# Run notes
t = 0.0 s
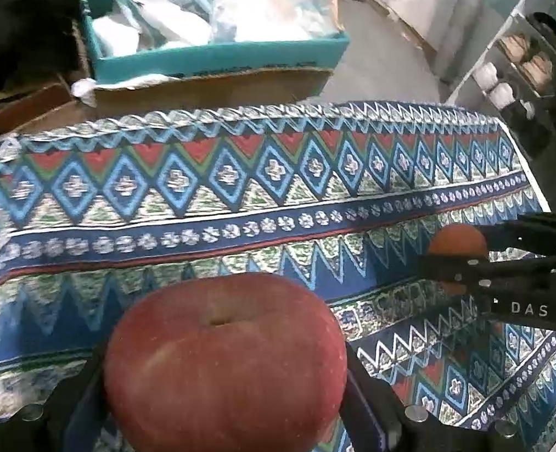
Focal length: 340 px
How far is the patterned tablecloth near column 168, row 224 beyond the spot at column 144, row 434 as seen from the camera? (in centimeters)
14.1
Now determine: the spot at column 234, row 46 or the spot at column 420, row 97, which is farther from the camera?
spot at column 420, row 97
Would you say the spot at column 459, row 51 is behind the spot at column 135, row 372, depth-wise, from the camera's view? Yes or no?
Yes
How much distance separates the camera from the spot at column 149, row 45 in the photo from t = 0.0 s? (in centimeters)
36.8
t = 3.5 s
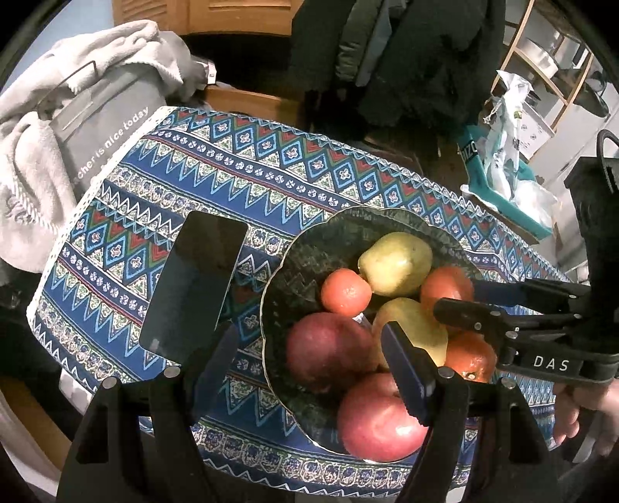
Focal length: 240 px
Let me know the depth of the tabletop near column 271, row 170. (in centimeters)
27.4
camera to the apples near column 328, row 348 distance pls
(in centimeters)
15.7
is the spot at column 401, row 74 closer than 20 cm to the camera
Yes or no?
No
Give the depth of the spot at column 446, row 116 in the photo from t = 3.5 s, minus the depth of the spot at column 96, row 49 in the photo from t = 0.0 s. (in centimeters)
13.7
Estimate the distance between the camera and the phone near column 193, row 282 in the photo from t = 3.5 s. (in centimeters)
21.2
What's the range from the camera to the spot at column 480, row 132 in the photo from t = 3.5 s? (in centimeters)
44.5
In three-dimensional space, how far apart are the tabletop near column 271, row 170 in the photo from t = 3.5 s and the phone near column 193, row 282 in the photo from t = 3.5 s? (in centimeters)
15.9
